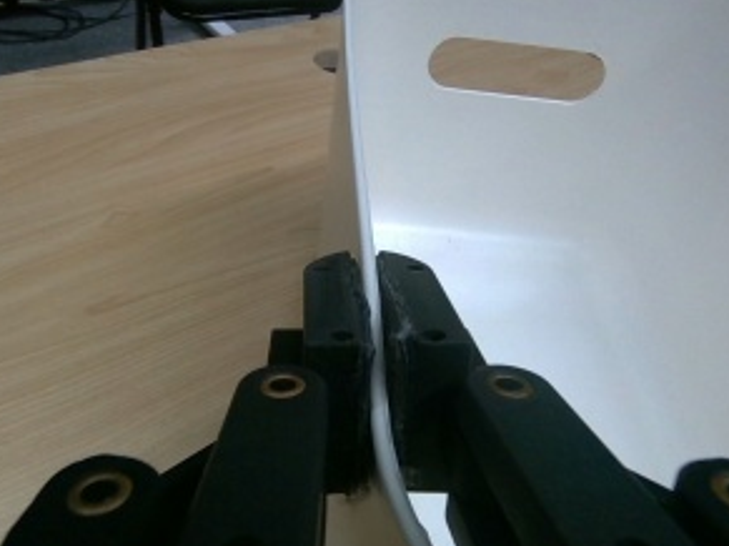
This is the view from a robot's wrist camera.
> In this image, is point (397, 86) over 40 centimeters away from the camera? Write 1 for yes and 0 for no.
0
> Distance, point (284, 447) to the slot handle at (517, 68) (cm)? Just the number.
52.6
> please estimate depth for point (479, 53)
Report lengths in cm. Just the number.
53.3
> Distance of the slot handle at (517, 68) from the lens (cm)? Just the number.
52.0
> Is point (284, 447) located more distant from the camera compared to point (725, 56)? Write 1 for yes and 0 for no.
0
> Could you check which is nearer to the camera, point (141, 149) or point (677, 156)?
point (677, 156)
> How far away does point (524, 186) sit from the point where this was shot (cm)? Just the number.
30.1
